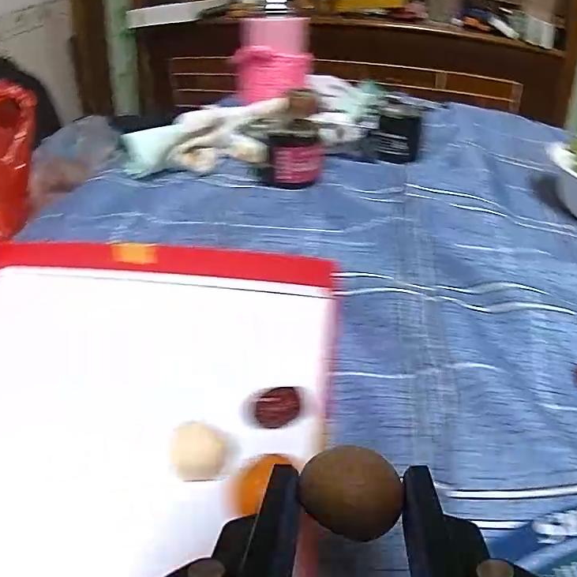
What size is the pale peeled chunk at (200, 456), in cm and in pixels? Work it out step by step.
True span ≈ 2.5 cm
Edges: (200, 422), (200, 481)
Apparent span = 481 − 422 = 59 px
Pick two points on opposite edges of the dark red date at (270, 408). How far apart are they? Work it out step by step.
True span ≈ 2.5 cm
Edges: (249, 411), (303, 404)
Apparent span = √((303 − 249)² + (411 − 404)²) = 54 px
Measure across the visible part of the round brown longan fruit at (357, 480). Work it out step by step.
True span ≈ 2.3 cm
Edges: (329, 531), (375, 450)
Apparent span = √((375 − 329)² + (531 − 450)²) = 93 px
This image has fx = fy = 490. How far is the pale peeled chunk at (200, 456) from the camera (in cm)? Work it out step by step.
Depth = focal length × true span / apparent span = 490 × 2.5 / 59 = 20.8 cm
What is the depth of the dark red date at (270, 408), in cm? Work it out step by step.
Depth = focal length × true span / apparent span = 490 × 2.5 / 54 = 22.7 cm
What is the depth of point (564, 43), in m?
0.957
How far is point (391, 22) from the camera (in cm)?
101.1
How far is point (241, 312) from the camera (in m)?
0.287
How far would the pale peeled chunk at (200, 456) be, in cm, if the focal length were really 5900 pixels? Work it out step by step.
Depth = focal length × true span / apparent span = 5900 × 2.5 / 59 = 250.0 cm
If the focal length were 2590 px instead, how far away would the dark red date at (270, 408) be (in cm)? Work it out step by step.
Depth = focal length × true span / apparent span = 2590 × 2.5 / 54 = 119.9 cm
